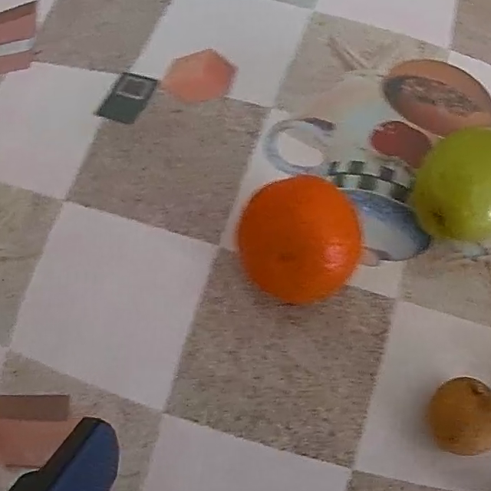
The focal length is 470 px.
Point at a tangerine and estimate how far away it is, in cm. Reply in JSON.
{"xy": [298, 229], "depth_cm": 13.5}
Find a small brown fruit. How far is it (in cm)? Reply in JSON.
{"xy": [464, 409], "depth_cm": 13.9}
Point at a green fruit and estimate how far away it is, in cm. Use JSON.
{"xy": [469, 195], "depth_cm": 14.5}
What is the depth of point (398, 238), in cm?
17.4
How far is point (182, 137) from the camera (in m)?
0.177
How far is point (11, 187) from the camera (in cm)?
16.7
